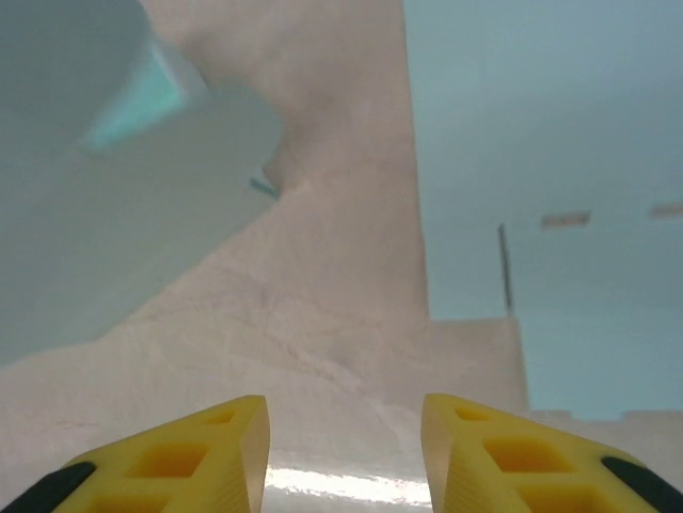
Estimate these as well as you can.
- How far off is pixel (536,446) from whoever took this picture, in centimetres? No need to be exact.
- about 7 centimetres
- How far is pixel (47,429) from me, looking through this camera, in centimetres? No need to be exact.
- about 26 centimetres
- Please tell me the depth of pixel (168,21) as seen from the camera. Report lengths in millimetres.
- about 269 millimetres
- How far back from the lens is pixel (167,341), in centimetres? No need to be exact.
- about 25 centimetres
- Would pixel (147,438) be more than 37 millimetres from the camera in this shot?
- yes
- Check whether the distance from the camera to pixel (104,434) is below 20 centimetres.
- no
